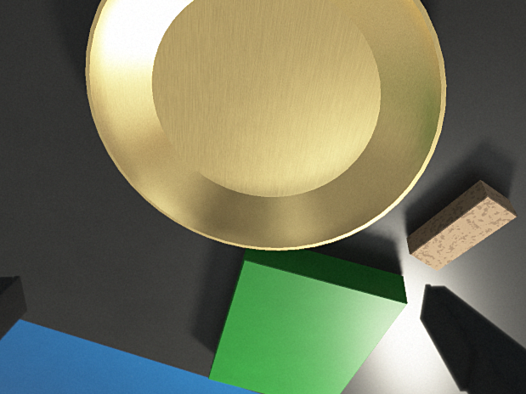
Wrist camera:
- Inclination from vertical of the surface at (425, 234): 0°
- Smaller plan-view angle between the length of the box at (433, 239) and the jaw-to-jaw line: 59°
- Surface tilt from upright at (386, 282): 0°
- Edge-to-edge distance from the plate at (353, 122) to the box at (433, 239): 2.1 inches
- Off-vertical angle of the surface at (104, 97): 48°
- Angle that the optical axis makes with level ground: 52°
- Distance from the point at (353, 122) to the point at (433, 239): 4.9 inches
